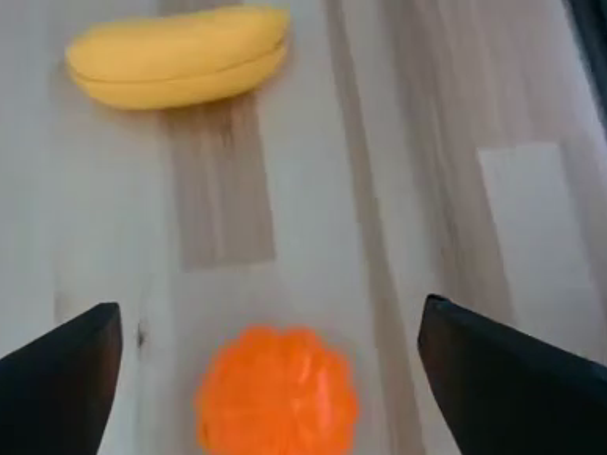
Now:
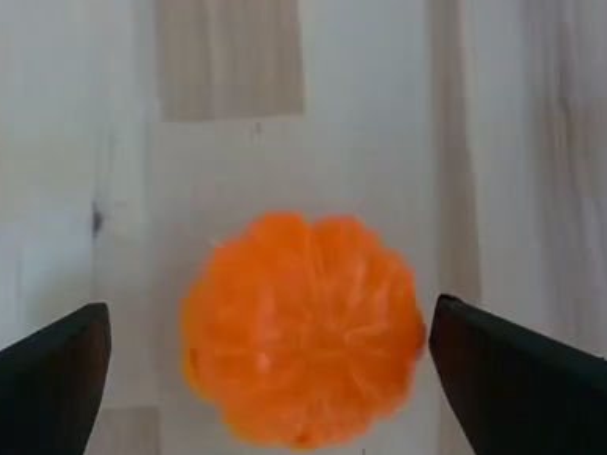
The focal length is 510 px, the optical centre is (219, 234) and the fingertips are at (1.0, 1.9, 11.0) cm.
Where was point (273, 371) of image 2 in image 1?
[254, 427]
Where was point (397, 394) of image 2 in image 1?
[342, 446]
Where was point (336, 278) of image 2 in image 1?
[289, 365]
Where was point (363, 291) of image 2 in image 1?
[306, 372]
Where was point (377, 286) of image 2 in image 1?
[315, 368]
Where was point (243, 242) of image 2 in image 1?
[234, 346]
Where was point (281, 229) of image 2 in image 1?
[256, 337]
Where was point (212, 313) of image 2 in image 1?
[215, 393]
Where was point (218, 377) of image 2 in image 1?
[220, 436]
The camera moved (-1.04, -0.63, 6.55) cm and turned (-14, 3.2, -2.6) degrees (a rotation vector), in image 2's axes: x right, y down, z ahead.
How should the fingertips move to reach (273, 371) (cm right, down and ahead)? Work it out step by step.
Same point in image 1: (254, 427)
Lens distortion: small
Corrected for the turn = (254, 427) rotated by (14, -3.2, 2.6) degrees = (219, 295)
Parallax in y = 295 - 371 = -76 px
Pixels from centre = 295 - 234 = 61 px
Depth = (focal length * move down - pixels from centre * move ahead) / parallax = (510 * (-0.63) - 61 * 6.55) / (-76) = (-321.3 - 399.55) / (-76) = -720.85 / (-76) = 9.5 cm
Right of the camera = (x - centre x) * depth / focal length = (273 - 219) * 9.5 / 510 = 1.0 cm
Down from the camera = (y - centre y) * depth / focal length = (371 - 234) * 9.5 / 510 = 2.6 cm
From the fingertips = (right, down, depth) - fingertips = (1.0, 2.6, 9.5) - (1.0, 1.9, 11.0) = (0.0, 0.7, -1.5) cm
Would the fingertips close on that exact spot? yes
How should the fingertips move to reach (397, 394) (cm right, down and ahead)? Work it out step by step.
Same point in image 1: (342, 446)
Lens distortion: small
Corrected for the turn = (342, 446) rotated by (14, -3.2, 2.6) degrees = (299, 314)
Parallax in x = 299 - 397 = -98 px
Pixels from centre = 299 - 219 = 80 px
Depth = (focal length * move right - pixels from centre * move ahead) / parallax = (510 * (-1.04) - 80 * 6.55) / (-98) = (-530.4 - 524) / (-98) = -1054.4 / (-98) = 10.8 cm
Right of the camera = (x - centre x) * depth / focal length = (397 - 219) * 10.8 / 510 = 3.8 cm
Down from the camera = (y - centre y) * depth / focal length = (394 - 234) * 10.8 / 510 = 3.4 cm
From the fingertips = (right, down, depth) - fingertips = (3.8, 3.4, 10.8) - (1.0, 1.9, 11.0) = (2.8, 1.5, -0.2) cm
Would the fingertips close on that exact spot? maybe
